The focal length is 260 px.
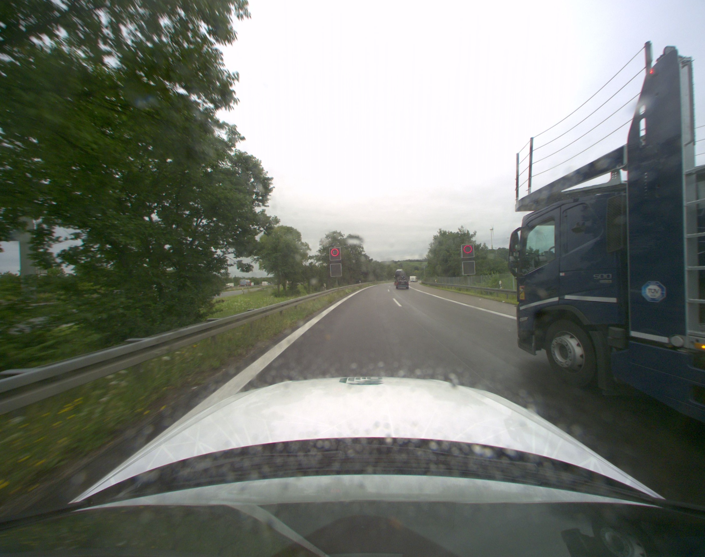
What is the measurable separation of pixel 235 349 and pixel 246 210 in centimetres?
610

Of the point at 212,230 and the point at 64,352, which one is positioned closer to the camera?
the point at 64,352

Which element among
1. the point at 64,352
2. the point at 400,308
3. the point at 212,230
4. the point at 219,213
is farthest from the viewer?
the point at 400,308

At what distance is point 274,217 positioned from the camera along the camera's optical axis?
1015 centimetres

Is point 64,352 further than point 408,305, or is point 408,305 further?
point 408,305

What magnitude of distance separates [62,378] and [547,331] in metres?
6.19

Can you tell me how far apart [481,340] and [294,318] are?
6070 millimetres

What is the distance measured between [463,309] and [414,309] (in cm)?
249

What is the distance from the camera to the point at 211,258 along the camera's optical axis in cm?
1079

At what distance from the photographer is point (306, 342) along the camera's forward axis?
21.2 feet

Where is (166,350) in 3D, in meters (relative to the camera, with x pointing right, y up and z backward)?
(-2.83, -1.08, -3.91)

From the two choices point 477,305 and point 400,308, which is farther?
point 477,305

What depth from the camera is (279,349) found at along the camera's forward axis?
5741 millimetres

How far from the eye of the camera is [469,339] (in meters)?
6.63

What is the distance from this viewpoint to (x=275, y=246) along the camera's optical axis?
34464 mm

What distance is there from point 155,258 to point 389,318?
28.0 ft

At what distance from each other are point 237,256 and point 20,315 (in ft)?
28.3

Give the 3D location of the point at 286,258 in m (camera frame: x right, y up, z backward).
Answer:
(-9.23, 2.34, -34.24)

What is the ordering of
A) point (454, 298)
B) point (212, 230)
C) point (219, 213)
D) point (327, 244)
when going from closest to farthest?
1. point (219, 213)
2. point (212, 230)
3. point (454, 298)
4. point (327, 244)

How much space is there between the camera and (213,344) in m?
5.82

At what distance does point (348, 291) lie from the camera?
2891cm

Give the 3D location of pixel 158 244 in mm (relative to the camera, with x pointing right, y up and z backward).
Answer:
(-6997, 1126, -9305)

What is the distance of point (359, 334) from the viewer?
7.38m
